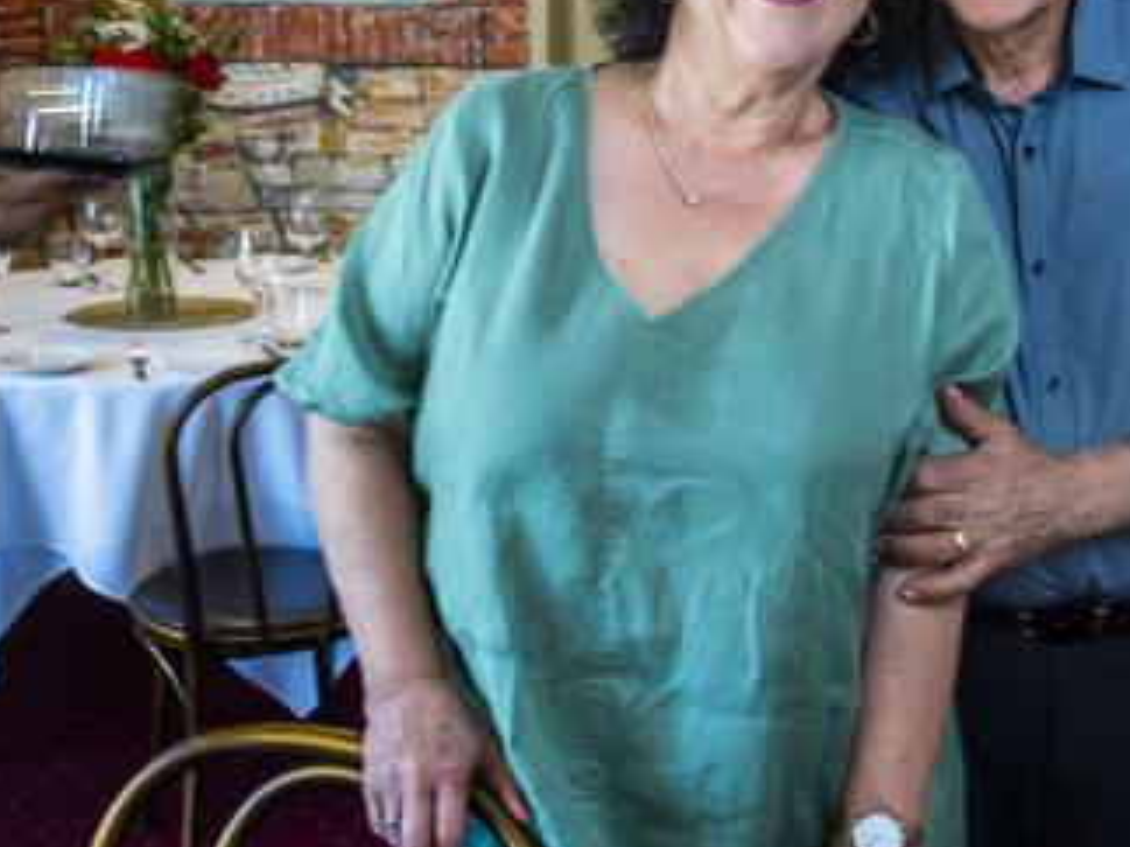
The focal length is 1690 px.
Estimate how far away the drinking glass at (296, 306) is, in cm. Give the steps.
Opposite edges: (292, 273), (292, 351)
True size ≈ 16.9 cm
Size in the image = 351 − 273 = 78 px
Depth = focal length × true size ÷ size in the image = 1690 × 16.9 ÷ 78 = 366.2 cm
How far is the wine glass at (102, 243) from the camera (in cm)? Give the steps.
Opposite edges: (95, 193), (106, 282)
True size ≈ 22.7 cm
Size in the image = √((106 − 95)² + (282 − 193)²) = 90 px
Depth = focal length × true size ÷ size in the image = 1690 × 22.7 ÷ 90 = 426.3 cm
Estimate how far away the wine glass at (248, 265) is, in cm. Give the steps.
Opposite edges: (255, 226), (255, 305)
True size ≈ 19.7 cm
Size in the image = 305 − 226 = 79 px
Depth = focal length × true size ÷ size in the image = 1690 × 19.7 ÷ 79 = 421.4 cm
